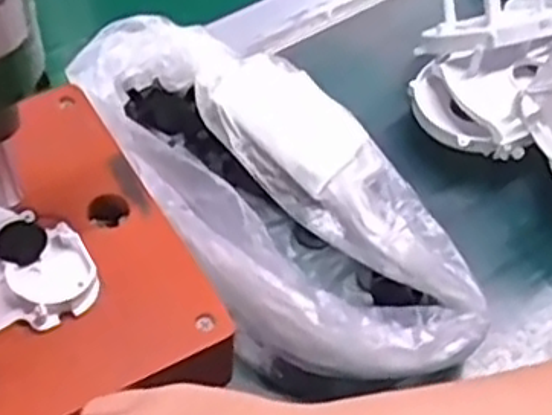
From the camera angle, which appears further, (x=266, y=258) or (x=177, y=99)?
(x=177, y=99)

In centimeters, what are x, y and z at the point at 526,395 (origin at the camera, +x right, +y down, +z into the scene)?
(7.7, 5.8, 26.9)

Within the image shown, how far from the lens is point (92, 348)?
1.091ft

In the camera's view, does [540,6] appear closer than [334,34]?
Yes

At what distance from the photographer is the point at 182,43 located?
0.473 meters

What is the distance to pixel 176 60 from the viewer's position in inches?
18.61

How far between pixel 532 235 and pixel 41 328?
10.31 inches

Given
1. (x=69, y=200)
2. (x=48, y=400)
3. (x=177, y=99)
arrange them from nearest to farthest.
1. (x=48, y=400)
2. (x=69, y=200)
3. (x=177, y=99)

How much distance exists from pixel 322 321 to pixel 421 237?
0.081 m

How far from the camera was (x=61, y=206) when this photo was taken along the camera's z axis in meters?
0.368

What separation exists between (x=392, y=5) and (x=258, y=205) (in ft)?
0.630

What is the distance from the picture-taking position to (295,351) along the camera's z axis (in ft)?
1.256

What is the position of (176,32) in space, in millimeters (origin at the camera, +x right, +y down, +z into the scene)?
(-53, -91, 472)

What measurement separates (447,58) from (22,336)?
28.7 centimetres

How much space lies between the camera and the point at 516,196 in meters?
0.482

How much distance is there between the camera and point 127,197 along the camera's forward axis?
372 mm

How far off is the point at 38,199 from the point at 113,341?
0.246 feet

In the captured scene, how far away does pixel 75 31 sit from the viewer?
109.3cm

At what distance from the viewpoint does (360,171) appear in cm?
45.0

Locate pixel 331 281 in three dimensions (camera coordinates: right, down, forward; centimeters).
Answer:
(2.8, 3.7, 44.0)

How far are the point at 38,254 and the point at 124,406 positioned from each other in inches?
3.88

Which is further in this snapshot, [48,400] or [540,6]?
[540,6]

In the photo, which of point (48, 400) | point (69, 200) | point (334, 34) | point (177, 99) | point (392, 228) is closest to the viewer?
point (48, 400)
